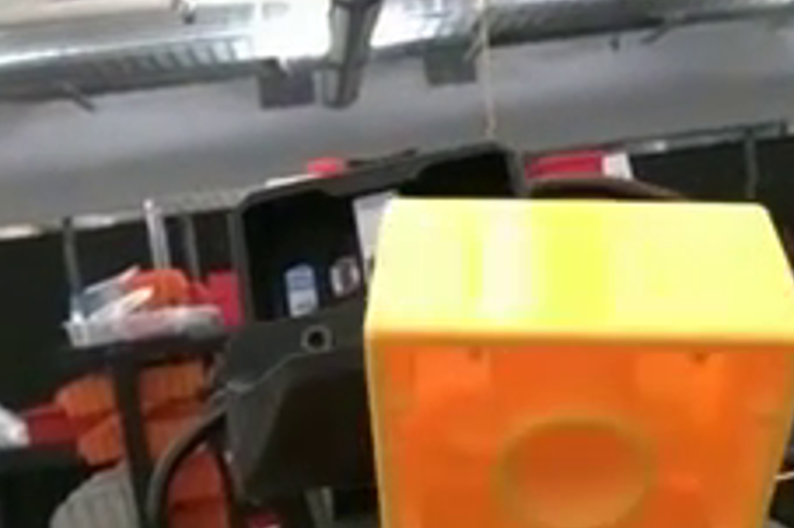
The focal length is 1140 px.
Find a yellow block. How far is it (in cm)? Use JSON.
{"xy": [592, 330], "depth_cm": 8.2}
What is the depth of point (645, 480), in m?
0.09
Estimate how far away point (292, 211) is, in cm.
22.5
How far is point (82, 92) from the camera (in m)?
4.97
